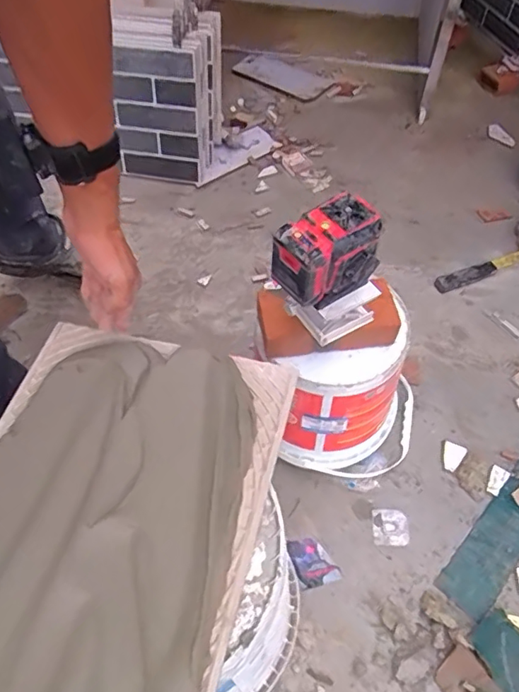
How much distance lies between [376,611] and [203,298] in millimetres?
716

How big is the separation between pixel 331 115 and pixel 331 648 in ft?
5.095

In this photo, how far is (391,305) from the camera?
78.8cm

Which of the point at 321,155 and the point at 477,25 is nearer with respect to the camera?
the point at 321,155

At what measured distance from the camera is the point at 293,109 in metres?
1.781

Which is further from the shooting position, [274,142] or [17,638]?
[274,142]

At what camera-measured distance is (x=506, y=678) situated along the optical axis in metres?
0.780

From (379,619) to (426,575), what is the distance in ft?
0.354

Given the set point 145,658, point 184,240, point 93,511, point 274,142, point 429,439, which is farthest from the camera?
point 274,142

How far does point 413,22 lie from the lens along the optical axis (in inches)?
97.05

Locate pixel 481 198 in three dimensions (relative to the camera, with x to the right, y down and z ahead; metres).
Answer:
(0.694, -0.462, 1.687)

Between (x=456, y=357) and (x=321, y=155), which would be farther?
(x=321, y=155)

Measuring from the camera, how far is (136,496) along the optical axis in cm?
53.5

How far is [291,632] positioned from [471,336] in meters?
0.772

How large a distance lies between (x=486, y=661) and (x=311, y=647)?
25.9 centimetres

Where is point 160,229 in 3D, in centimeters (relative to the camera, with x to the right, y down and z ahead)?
(-24.8, -29.4, 138.0)

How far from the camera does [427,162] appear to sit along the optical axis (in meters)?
1.775

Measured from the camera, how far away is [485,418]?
1.094 meters

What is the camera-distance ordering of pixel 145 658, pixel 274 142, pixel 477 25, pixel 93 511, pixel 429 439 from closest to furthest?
pixel 145 658
pixel 93 511
pixel 429 439
pixel 274 142
pixel 477 25

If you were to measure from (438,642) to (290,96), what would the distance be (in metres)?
1.612

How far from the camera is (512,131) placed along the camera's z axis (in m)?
1.991

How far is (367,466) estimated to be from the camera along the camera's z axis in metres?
0.982

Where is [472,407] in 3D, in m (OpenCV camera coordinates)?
(0.439, 0.126, 1.108)
